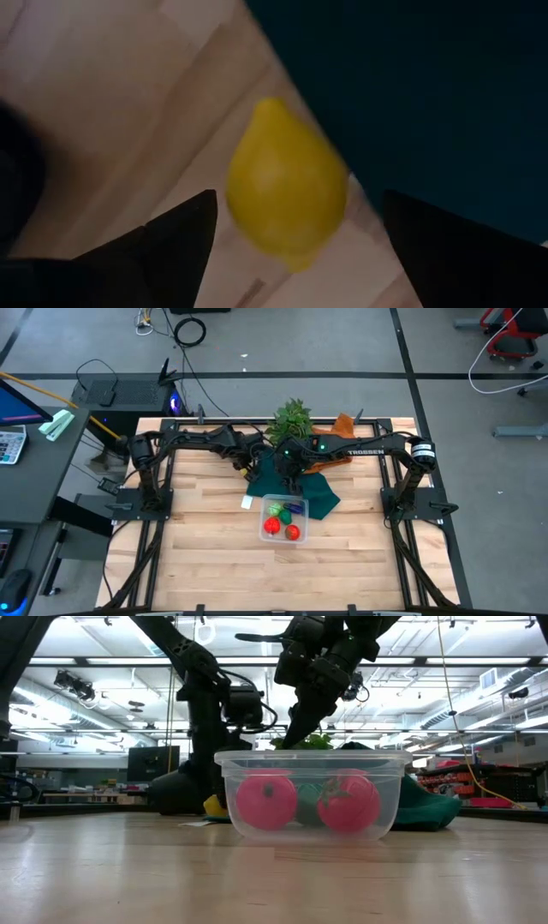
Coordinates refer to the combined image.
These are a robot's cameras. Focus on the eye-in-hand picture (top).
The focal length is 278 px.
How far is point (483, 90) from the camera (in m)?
0.11
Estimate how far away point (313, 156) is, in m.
0.11
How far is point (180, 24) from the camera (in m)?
0.11
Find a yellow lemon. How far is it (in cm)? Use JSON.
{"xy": [285, 190], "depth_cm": 10.4}
